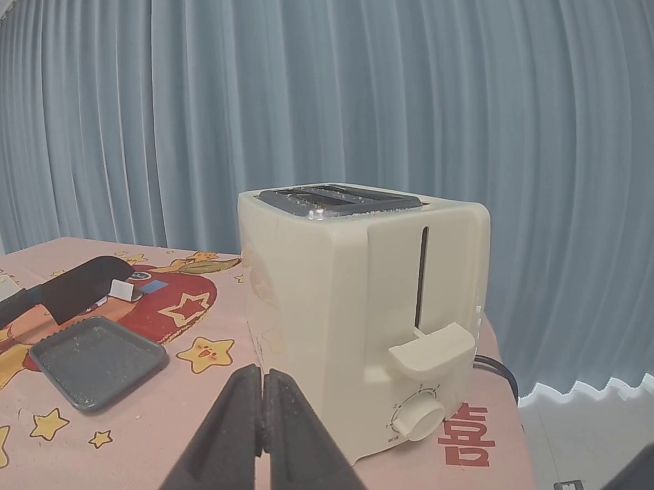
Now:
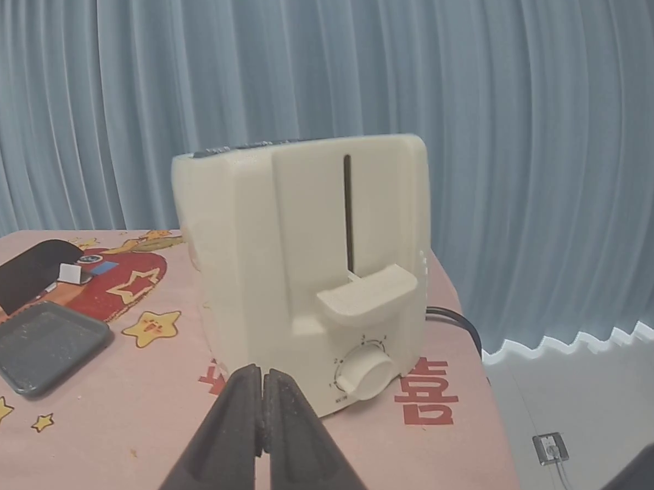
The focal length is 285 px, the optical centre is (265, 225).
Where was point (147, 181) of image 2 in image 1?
[191, 199]
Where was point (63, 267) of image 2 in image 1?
[115, 283]
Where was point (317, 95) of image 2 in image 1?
[364, 127]
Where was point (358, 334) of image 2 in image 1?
[417, 383]
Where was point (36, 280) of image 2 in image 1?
[88, 293]
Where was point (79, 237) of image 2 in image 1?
[126, 252]
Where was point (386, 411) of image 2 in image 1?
[430, 451]
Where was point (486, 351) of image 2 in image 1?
[520, 396]
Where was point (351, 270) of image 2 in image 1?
[417, 326]
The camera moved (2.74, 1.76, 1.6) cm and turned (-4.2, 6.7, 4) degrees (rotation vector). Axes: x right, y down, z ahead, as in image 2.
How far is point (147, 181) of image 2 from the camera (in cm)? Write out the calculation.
Same point in image 1: (191, 199)
Lens distortion: small
With the camera's turn undone = (191, 199) rotated by (4.2, -6.7, -4) degrees = (151, 183)
Parallax in x = 151 - 147 = 4 px, too small to triangulate
Estimated depth ≈ 120.2 cm
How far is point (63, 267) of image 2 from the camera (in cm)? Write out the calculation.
Same point in image 1: (115, 283)
Lens distortion: too large to triangulate
Estimated depth ≈ 37.9 cm
